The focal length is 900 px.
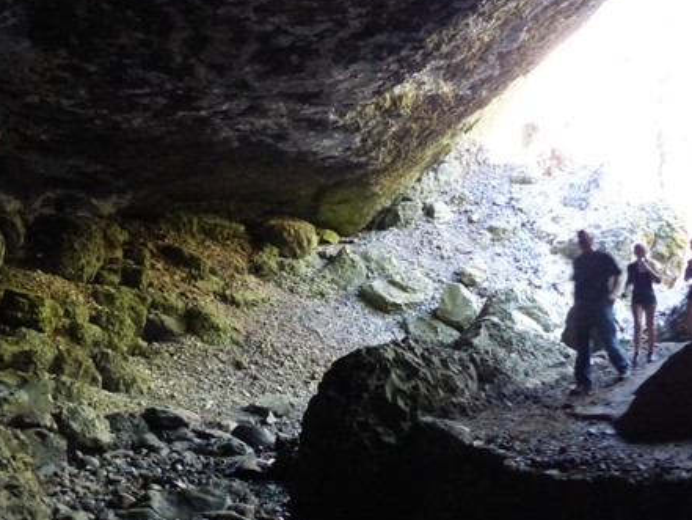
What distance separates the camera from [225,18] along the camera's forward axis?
901cm

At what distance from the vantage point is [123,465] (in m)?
8.95

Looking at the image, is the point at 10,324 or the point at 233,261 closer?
the point at 10,324

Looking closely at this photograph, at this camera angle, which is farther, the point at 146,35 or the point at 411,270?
the point at 411,270

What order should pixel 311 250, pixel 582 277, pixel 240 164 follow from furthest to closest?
pixel 311 250 > pixel 240 164 > pixel 582 277

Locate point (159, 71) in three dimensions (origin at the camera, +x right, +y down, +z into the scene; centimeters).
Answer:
(-209, -211, 1002)

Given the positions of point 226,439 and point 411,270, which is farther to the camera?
point 411,270

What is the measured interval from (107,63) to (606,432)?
636 cm

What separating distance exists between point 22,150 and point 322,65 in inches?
171

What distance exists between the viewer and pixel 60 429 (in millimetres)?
9278

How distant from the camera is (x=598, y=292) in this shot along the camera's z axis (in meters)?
8.03

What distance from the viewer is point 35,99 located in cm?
1044

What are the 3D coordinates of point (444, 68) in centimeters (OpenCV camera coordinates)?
(133, -260, 1257)

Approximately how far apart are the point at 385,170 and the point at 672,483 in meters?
11.4

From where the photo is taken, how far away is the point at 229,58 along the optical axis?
10034mm

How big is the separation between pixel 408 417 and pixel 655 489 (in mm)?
2870

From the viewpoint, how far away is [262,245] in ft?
52.9

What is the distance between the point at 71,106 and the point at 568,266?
1199 cm

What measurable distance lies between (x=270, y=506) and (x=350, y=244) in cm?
908

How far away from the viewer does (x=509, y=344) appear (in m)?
9.14

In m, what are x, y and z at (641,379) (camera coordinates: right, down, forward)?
(2.61, 1.07, 8.24)

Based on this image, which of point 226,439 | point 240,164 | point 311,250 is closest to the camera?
point 226,439

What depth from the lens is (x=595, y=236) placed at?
19271 millimetres
